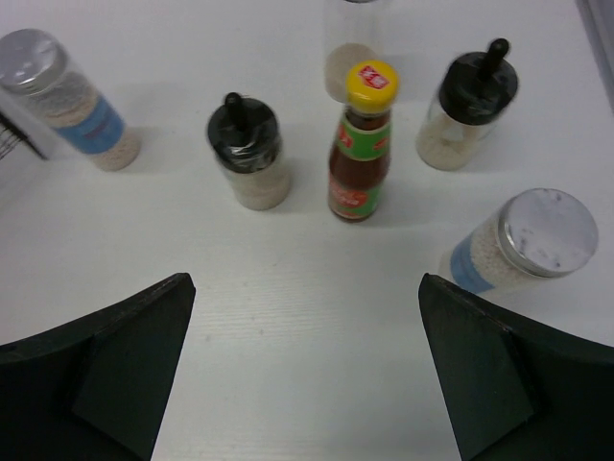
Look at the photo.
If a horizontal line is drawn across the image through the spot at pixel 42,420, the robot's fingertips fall above it.
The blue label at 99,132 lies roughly 12.6 in from the fingertips.
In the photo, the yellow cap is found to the right of the gripper.
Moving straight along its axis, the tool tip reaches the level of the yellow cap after 5.2 in.
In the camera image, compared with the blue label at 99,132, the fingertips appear lower.
